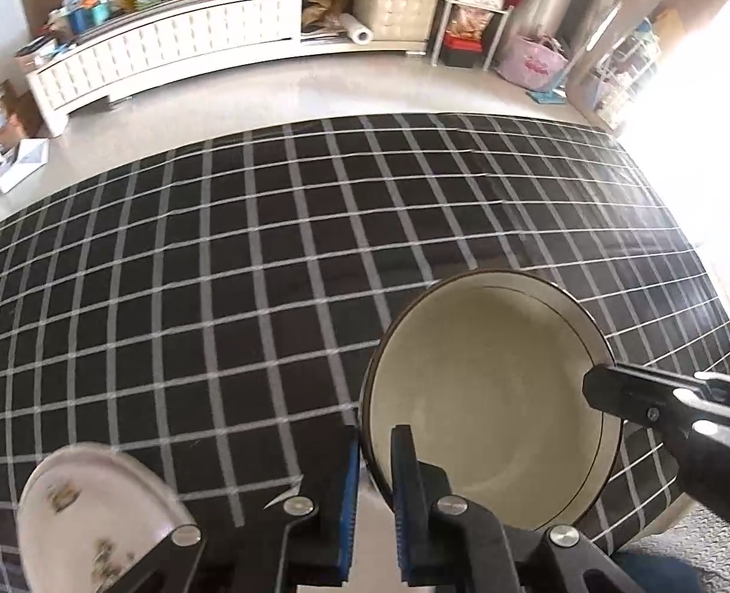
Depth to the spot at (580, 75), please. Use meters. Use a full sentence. The z-distance from the camera to the spot at (580, 75) is 1.429 meters.
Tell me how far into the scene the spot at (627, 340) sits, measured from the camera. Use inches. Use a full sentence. From where the picture was taken, the spot at (627, 340) is about 12.3 inches away.
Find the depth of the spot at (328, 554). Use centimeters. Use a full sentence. From the viewpoint of this photo, the spot at (328, 554) is 5.8 centimeters away.
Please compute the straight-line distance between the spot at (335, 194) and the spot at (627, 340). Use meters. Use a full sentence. Taking depth into account, the spot at (335, 194) and the spot at (627, 340) are 0.340 meters apart.
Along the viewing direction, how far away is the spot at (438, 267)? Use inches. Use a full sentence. Relative to the camera, the spot at (438, 267) sits at a depth of 12.7 inches.
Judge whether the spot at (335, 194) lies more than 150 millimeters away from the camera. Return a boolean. true
